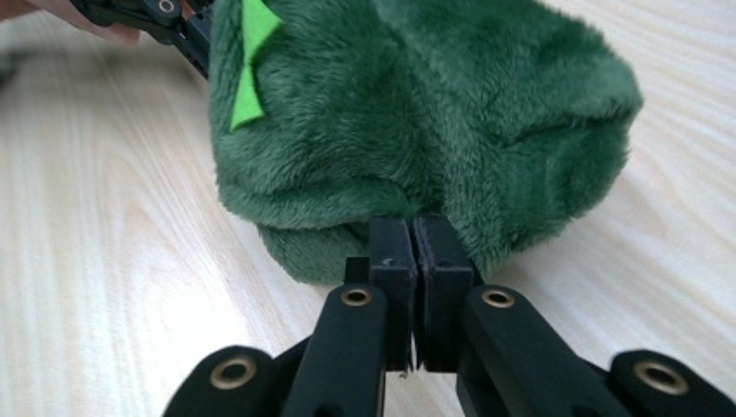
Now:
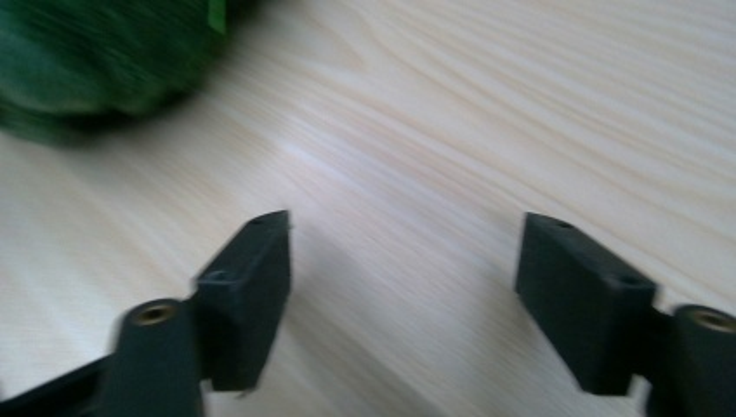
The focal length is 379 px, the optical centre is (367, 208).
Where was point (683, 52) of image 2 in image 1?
out of view
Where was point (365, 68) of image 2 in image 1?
[669, 234]
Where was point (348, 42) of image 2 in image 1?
[644, 195]
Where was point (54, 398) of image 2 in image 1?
on the gripper
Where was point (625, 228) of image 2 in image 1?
out of view
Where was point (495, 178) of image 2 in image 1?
out of view
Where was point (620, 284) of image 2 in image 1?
on the gripper
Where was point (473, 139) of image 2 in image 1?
out of view
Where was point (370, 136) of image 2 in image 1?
[684, 328]
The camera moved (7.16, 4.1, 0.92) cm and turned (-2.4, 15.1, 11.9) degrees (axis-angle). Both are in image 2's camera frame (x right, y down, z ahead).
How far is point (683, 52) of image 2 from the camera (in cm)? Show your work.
In image 1: out of view, so can't triangulate
Depth ~ 15.8 cm
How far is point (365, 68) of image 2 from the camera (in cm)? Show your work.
In image 1: (669, 234)
Lens distortion: small
With the camera's turn undone = (669, 234) rotated by (2.4, -15.1, -11.9) degrees = (530, 171)
Parallax in x = 530 - 365 = 165 px
Pixels from centre = 530 - 367 = 163 px
Depth = (focal length * move right - pixels from centre * move ahead) / parallax = (379 * 7.16 - 163 * 0.92) / 165 = (2713.64 - 149.96) / 165 = 2563.68 / 165 = 15.5 cm
